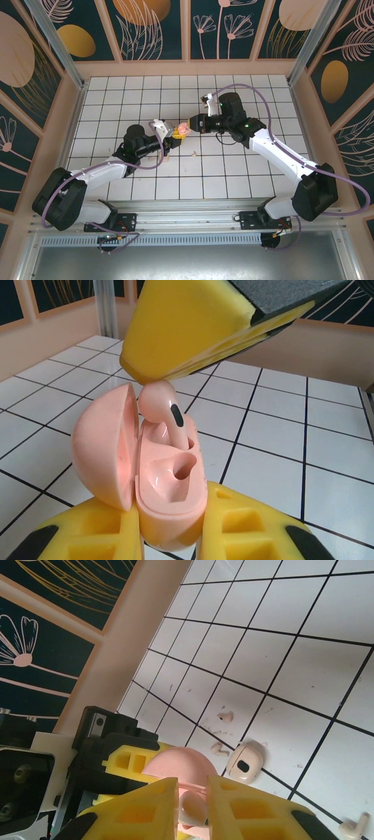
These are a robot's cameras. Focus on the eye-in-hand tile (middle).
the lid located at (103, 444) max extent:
3.2 cm
